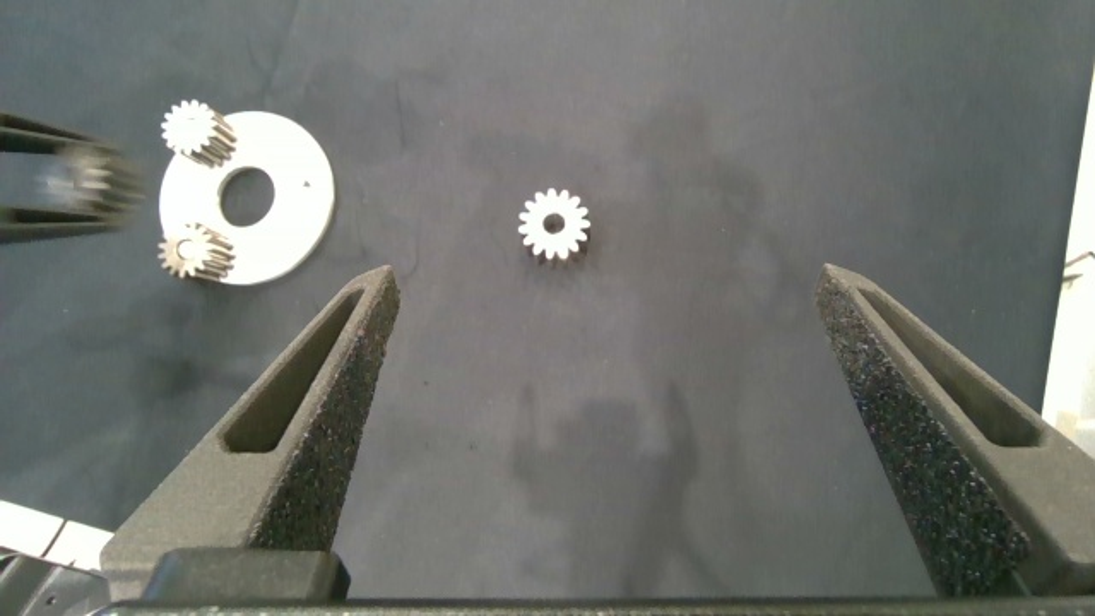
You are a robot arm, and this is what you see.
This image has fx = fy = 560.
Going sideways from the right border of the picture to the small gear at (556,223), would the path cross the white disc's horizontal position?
No.

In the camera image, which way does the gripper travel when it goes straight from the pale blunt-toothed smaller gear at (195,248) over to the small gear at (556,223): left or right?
Right.

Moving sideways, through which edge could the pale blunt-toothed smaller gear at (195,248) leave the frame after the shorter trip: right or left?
Left.

